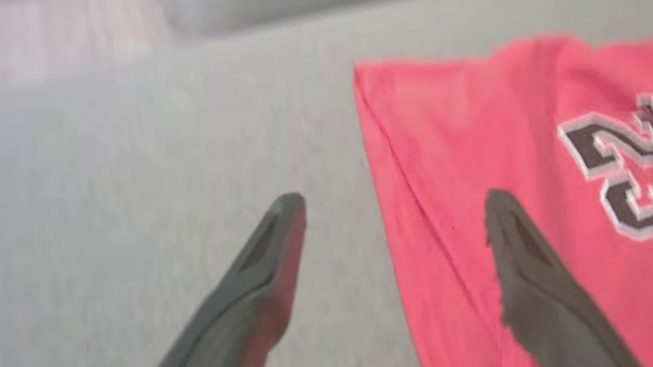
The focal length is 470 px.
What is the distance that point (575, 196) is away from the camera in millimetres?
280

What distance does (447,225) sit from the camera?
27.3 centimetres

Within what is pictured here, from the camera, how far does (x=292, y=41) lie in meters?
0.40

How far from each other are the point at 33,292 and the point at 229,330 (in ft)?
0.78

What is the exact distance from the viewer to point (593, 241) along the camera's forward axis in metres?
0.26

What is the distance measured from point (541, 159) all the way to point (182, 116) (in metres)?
0.24

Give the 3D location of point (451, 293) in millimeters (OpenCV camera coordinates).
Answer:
(68, 60, 252)

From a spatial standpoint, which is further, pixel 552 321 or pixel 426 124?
pixel 426 124

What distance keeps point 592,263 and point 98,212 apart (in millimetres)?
292

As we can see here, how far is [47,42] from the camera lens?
995 millimetres

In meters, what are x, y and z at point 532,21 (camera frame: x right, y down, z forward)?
(0.190, -0.151, 0.409)

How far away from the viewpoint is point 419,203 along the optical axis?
28.4 cm

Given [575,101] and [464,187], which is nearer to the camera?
[464,187]

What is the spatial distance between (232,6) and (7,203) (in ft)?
1.21

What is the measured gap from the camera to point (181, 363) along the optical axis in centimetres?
7.1

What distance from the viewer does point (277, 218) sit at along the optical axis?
0.320 ft

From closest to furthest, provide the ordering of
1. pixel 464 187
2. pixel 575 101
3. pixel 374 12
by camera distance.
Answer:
pixel 464 187 → pixel 575 101 → pixel 374 12

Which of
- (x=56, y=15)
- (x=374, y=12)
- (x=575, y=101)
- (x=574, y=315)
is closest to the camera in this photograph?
(x=574, y=315)

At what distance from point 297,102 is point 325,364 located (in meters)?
0.19

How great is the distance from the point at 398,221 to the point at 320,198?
0.05 meters

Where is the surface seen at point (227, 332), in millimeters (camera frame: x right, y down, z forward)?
(-15, 23, 76)

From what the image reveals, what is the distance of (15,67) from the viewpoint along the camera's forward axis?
949mm

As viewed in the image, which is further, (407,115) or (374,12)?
(374,12)
